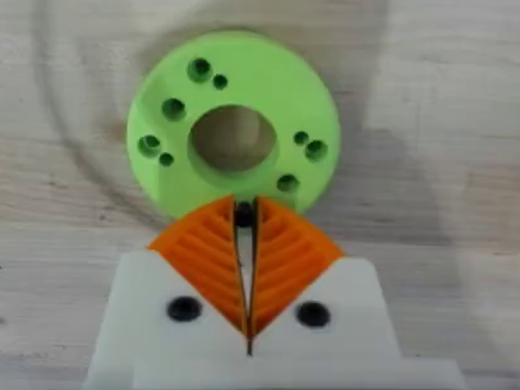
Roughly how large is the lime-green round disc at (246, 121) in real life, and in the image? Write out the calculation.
Real size ≈ 9.1 cm
Edges: (128, 127), (338, 118)
Size in pixels = sqrt((338 - 128)^2 + (127 - 118)^2) = 210 px
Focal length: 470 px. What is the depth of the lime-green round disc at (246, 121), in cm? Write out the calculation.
Distance from the camera = focal length * real size / size in pixels = 470 * 9.1 / 210 = 20.4 cm
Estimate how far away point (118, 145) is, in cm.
21.6
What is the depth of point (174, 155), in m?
0.207
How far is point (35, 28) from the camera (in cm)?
19.4
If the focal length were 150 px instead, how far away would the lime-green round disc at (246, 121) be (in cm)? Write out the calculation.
Distance from the camera = focal length * real size / size in pixels = 150 * 9.1 / 210 = 6.5 cm
